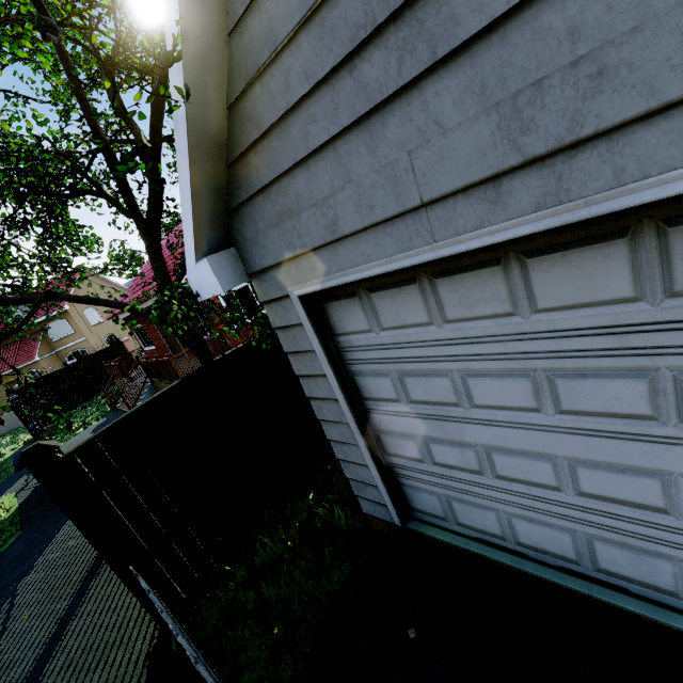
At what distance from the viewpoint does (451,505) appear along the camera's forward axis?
2934 millimetres

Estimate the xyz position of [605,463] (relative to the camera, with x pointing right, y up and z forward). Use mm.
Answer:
(1476, -683, 1908)

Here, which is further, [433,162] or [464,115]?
[433,162]

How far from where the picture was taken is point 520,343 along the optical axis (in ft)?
6.15

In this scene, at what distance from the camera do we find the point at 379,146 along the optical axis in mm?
1716

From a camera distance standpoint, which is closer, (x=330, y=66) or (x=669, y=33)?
(x=669, y=33)

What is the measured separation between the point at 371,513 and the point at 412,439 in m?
1.31

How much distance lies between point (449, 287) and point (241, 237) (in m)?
1.71

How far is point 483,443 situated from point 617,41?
2113 mm

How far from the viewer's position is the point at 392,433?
2965 millimetres

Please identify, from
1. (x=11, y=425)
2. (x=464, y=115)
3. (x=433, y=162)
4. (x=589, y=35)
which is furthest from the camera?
(x=11, y=425)

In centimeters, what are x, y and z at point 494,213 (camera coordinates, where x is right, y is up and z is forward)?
(68, 57, 152)

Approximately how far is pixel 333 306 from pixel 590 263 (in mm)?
1631

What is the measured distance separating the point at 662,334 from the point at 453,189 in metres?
1.10

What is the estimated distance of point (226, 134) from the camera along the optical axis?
2316 millimetres

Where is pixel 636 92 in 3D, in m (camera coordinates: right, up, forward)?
(0.95, 0.80, 1.10)

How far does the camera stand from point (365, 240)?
2.02 m

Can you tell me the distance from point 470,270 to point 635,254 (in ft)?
2.23

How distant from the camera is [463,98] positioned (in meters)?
1.41

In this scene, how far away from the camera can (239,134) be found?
7.36 ft

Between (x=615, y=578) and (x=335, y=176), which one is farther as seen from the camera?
(x=615, y=578)

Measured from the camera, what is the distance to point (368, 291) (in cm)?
236

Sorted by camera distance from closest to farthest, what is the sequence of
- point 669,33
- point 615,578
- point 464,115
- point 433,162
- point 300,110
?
1. point 669,33
2. point 464,115
3. point 433,162
4. point 300,110
5. point 615,578
